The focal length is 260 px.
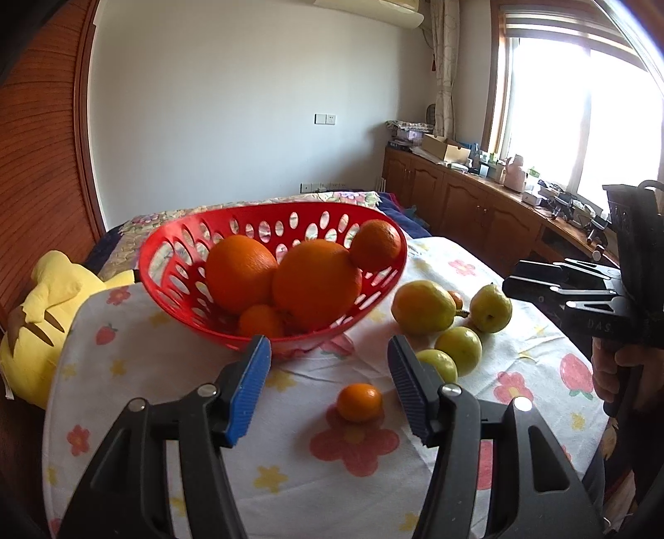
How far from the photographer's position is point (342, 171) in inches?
81.50

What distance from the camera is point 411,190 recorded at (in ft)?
6.117

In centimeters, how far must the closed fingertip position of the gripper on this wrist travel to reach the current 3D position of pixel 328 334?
2.8

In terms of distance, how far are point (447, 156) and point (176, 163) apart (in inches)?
77.00

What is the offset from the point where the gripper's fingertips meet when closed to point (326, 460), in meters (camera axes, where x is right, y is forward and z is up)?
(-0.002, 0.023, -0.103)

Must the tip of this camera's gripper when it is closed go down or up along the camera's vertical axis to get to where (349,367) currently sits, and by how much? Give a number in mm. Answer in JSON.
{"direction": "down", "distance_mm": 52}

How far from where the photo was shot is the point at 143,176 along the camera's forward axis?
1480mm

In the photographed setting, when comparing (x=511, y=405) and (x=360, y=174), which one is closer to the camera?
(x=511, y=405)

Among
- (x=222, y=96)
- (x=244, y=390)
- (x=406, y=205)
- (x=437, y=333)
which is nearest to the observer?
(x=244, y=390)

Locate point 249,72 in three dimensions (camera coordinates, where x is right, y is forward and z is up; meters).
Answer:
(-0.576, 1.332, 1.454)

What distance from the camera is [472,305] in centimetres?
27.2

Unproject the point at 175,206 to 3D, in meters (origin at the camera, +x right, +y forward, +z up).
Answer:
(-1.243, 1.729, 0.552)

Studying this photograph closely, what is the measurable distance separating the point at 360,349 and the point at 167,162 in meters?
2.009

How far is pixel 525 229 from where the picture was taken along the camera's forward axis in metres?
1.011

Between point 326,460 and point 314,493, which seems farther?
point 326,460

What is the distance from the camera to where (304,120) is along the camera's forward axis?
1705 mm

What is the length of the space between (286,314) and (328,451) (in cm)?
12.0

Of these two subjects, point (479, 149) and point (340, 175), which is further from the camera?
point (340, 175)

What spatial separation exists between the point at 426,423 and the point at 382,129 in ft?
7.610

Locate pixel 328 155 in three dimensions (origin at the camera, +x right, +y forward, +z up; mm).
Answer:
(-15, 1946, 984)

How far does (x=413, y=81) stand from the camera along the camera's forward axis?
1.702 meters

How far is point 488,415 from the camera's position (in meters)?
0.061

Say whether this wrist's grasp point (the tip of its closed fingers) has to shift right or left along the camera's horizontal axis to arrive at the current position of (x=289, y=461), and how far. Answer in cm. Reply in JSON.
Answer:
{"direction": "left", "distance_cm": 3.0}

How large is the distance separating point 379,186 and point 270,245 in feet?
6.975

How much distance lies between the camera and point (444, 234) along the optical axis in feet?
5.306

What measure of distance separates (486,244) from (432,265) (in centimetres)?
117.8

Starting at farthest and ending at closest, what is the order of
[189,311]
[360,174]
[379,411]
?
[360,174] → [189,311] → [379,411]
